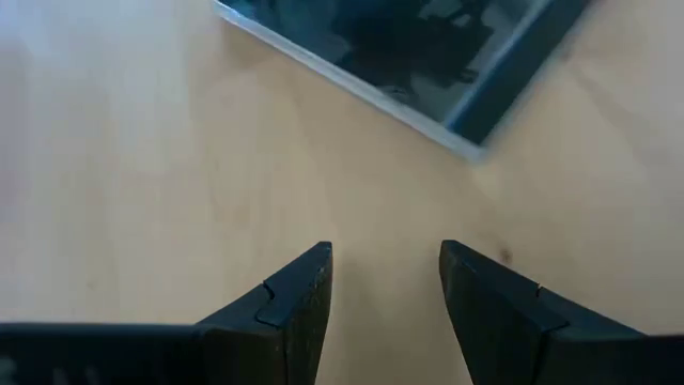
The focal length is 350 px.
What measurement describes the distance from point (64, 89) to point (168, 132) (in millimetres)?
76

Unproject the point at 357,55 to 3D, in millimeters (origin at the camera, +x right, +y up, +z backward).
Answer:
(5, 58, -141)

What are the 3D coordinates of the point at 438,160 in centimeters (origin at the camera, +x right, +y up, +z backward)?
(3.3, 1.2, -12.1)

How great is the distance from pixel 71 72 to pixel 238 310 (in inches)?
7.54

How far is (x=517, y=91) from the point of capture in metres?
0.12

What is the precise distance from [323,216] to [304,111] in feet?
0.15

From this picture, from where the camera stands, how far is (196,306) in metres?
0.12

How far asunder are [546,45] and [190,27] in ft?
0.53

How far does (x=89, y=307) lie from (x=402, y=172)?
0.13 m

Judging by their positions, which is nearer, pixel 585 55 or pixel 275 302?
pixel 275 302

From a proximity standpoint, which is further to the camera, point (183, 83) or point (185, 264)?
point (183, 83)

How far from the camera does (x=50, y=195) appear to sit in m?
0.16

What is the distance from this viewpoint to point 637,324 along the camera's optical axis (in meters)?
0.09

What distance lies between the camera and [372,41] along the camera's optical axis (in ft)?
0.46

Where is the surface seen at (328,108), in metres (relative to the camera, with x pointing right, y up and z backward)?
(-0.007, 0.035, -0.138)

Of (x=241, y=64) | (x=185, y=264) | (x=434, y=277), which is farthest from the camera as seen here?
(x=241, y=64)

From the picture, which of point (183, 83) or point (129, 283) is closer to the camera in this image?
point (129, 283)

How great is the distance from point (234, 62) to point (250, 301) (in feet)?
0.41

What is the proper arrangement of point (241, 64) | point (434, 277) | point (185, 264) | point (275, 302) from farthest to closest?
point (241, 64)
point (185, 264)
point (434, 277)
point (275, 302)

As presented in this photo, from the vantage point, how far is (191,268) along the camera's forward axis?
128mm

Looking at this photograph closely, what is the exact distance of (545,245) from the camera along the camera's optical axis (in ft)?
0.35

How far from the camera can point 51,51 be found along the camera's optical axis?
0.620 feet

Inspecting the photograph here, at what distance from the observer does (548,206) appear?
10.9 cm
